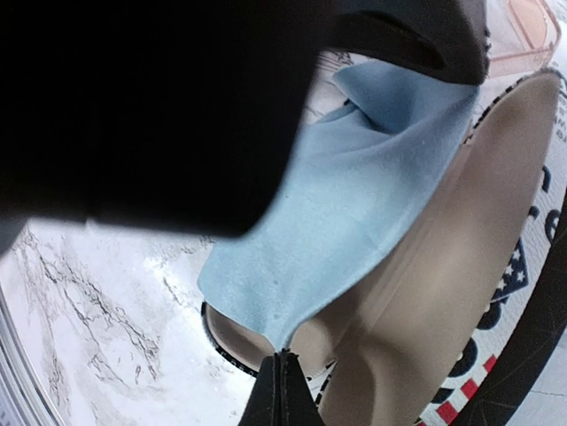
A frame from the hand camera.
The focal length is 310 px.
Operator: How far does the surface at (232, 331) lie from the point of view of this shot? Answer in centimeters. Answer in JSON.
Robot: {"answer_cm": 12.0}
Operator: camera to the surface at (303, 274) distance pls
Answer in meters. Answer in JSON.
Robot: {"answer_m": 0.113}
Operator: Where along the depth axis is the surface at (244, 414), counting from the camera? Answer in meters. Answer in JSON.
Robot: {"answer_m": 0.061}
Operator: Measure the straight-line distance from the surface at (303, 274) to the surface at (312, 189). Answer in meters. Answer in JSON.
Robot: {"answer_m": 0.033}
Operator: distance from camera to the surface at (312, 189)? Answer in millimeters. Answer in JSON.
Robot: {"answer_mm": 117}
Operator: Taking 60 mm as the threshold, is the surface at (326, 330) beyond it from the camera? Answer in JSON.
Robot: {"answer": true}
